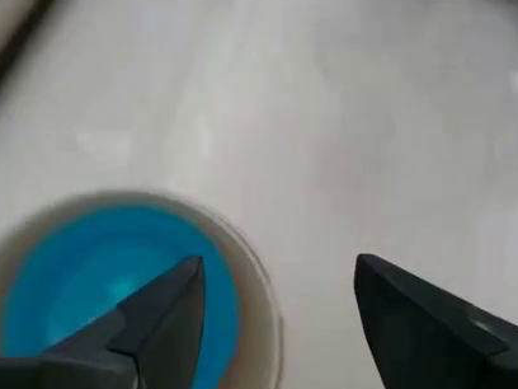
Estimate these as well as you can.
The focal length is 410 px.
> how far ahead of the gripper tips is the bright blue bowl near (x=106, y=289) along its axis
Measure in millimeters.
That'd be 117 mm.
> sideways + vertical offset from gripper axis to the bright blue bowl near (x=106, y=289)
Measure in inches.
It's 3.6 in to the left and 3.0 in down in the gripper's frame.
